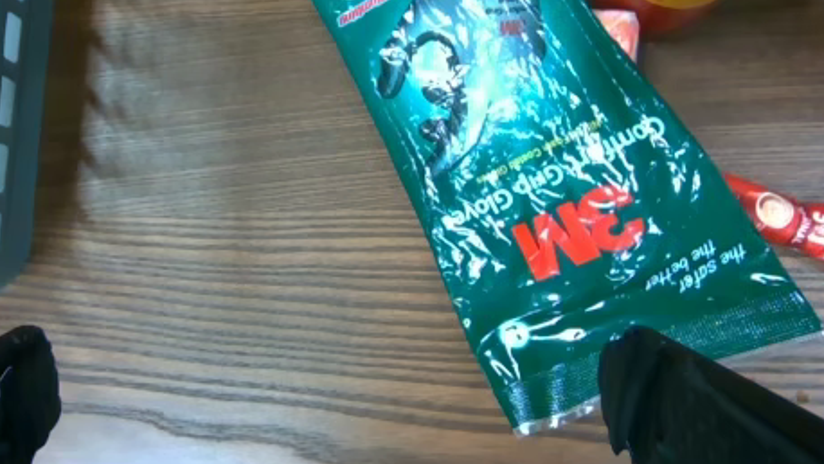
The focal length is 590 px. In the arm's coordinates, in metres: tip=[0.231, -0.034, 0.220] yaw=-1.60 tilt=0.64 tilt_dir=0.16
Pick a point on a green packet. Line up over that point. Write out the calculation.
Green packet: at (594, 238)
Going straight down, the gripper lands at: (394, 284)
Error right in the image: about 0.095 m
Error up in the image: about 0.025 m
Image right, in the arm's axes = (cos(yaw), sin(yaw)) = (cos(-1.60), sin(-1.60)) = (-0.029, -1.000)
Image up, in the arm's axes = (-sin(yaw), cos(yaw)) = (1.000, -0.029)
Move = error right * image right + error up * image up = 0.095 * (-0.029, -1.000) + 0.025 * (1.000, -0.029) = (0.022, -0.096) m
New position = tip + move = (0.231, -0.034) + (0.022, -0.096) = (0.253, -0.130) m
Distance to move = sqrt(0.022^2 + (-0.096)^2) = 0.098 m
Lined up to begin with (within 0.02 m)? 0.098 >= 0.02, so no
